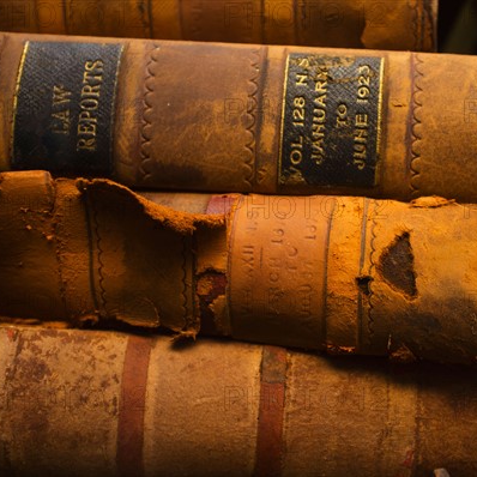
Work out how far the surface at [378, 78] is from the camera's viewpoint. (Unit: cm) Looks like 42.5cm.
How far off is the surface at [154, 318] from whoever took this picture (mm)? Roughly 418mm from the viewpoint.
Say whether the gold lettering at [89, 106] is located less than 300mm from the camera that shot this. no
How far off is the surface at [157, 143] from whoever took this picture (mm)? Maybe 421mm.
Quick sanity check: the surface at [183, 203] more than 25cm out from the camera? yes
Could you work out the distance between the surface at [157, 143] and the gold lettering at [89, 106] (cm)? About 2.8cm.
